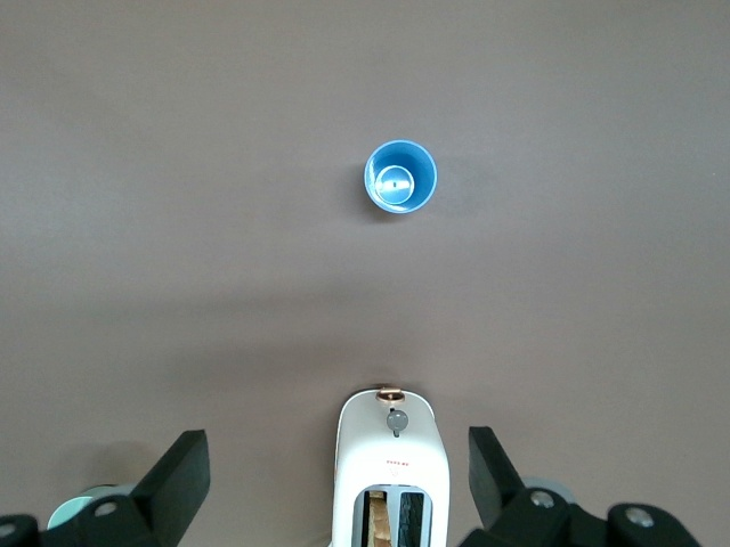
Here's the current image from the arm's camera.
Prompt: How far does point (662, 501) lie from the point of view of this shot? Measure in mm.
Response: ~665 mm.

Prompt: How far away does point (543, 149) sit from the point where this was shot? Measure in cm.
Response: ~60 cm.

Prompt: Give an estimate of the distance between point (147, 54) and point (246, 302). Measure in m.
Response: ~0.36 m.

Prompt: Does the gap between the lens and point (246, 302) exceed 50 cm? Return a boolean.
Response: True

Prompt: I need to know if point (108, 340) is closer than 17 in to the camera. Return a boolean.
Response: False

